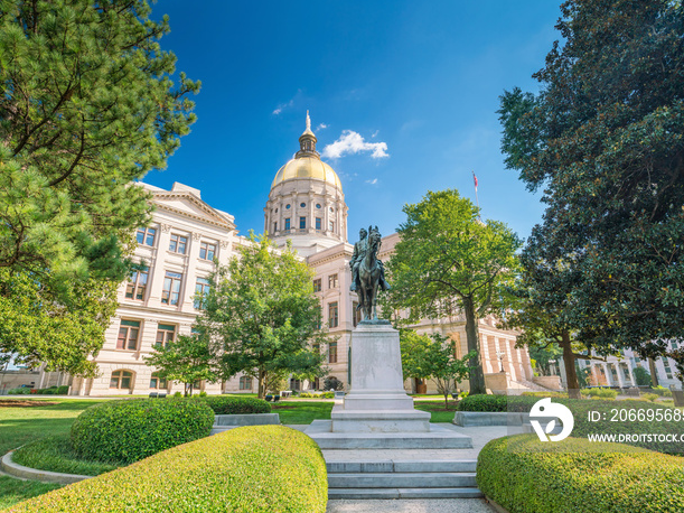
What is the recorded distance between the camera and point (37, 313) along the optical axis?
19.4 meters

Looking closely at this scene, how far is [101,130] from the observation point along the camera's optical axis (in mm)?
7566

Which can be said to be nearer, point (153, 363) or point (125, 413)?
point (125, 413)

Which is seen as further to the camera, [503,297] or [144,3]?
[503,297]

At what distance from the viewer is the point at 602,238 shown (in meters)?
10.5

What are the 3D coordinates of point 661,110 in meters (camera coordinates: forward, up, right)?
(8.89, 3.38, 7.37)

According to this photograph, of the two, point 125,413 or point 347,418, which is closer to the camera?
point 125,413

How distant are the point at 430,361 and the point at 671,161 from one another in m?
12.5

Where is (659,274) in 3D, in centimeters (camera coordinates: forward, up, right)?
(860, -42, 711)

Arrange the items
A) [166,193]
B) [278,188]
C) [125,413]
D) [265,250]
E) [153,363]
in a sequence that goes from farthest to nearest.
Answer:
1. [278,188]
2. [166,193]
3. [265,250]
4. [153,363]
5. [125,413]

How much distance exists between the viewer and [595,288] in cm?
961

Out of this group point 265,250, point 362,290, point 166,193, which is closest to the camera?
point 362,290

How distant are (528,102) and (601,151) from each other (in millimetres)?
7771

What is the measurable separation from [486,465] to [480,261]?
54.2 feet

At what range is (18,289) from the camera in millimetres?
18783

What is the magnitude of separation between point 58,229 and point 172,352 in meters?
14.0

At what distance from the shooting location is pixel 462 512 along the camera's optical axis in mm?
5059

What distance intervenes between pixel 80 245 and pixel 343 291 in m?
39.1

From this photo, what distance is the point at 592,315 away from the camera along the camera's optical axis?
982cm

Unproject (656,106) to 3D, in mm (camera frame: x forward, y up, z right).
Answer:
(10124, 3941, 8281)

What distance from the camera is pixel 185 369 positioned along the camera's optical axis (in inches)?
739

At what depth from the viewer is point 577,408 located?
20.2ft

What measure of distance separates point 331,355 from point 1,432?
36205 mm
